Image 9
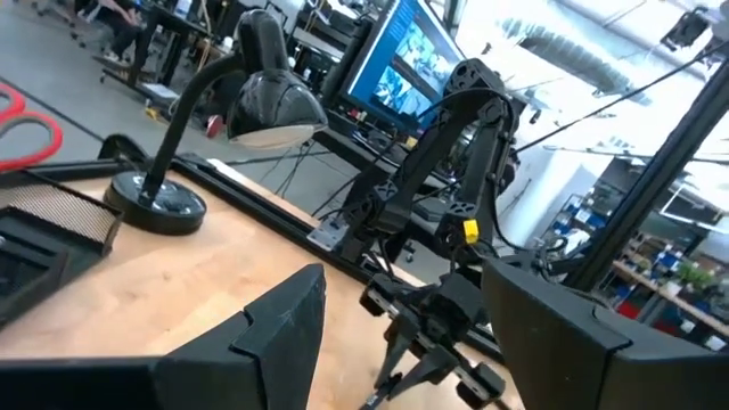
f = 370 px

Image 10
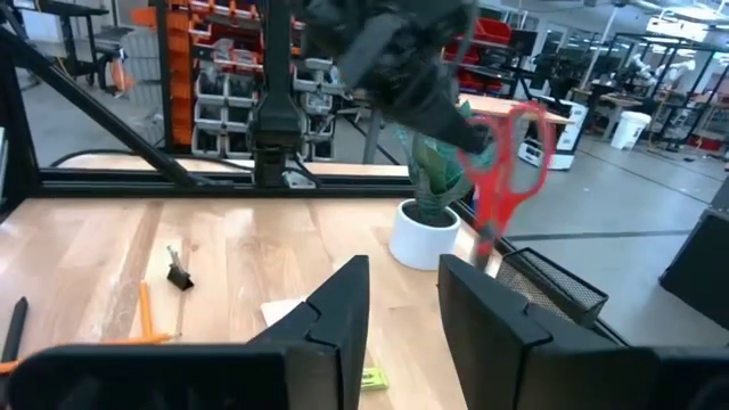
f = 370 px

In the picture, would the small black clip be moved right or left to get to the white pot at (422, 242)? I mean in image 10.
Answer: right
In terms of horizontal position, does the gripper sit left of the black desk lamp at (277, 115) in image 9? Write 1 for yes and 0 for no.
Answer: 0
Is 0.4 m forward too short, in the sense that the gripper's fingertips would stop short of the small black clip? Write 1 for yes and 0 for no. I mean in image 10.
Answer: 0
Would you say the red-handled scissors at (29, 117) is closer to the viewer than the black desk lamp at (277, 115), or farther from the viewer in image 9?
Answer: closer
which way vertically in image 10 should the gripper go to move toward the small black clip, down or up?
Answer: down
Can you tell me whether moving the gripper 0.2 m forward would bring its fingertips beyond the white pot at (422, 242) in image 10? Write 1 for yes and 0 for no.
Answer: 0
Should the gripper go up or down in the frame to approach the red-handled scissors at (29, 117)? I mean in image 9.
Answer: up
